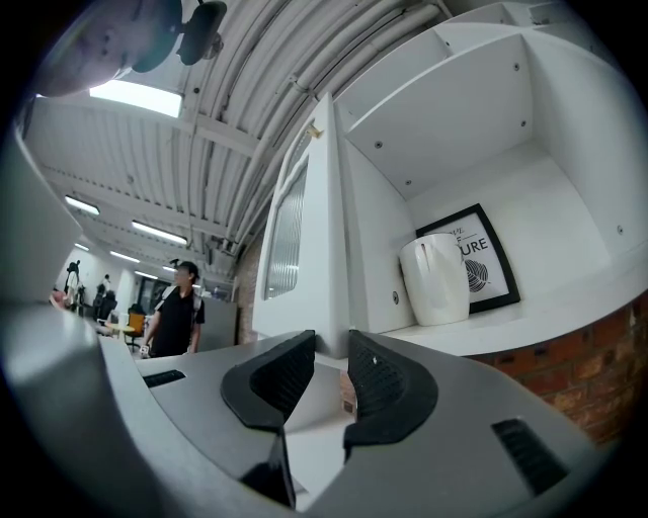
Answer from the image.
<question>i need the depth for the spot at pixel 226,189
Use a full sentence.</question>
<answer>Seen from the camera, the spot at pixel 226,189 lies at a depth of 1811 millimetres.</answer>
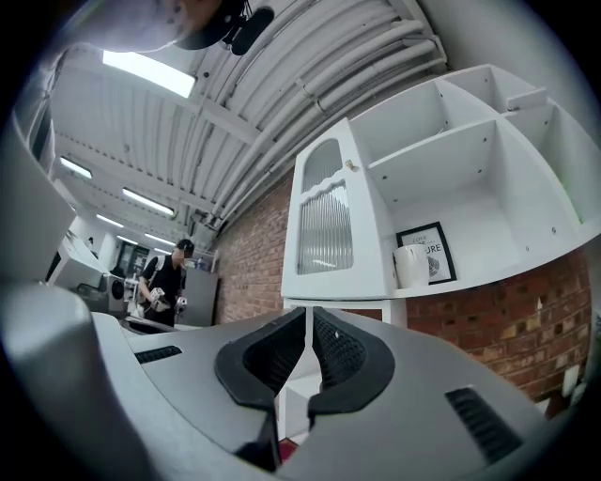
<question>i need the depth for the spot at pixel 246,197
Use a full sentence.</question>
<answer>Seen from the camera, the spot at pixel 246,197 lies at a depth of 1817 millimetres.</answer>
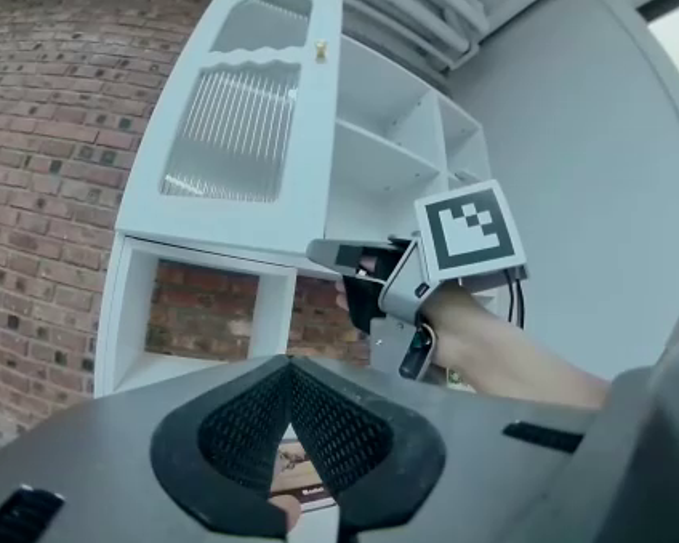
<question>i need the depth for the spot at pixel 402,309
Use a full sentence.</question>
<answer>Seen from the camera, the spot at pixel 402,309 lies at a depth of 179 millimetres.</answer>
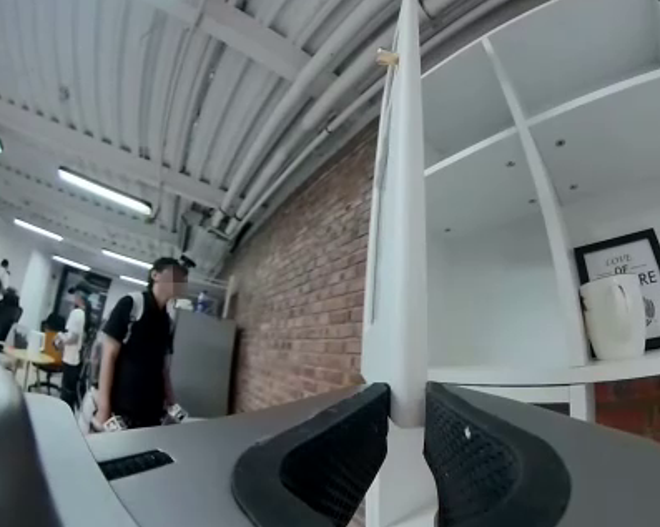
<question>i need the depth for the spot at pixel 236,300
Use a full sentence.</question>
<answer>Seen from the camera, the spot at pixel 236,300 lies at a depth of 2654 millimetres.</answer>
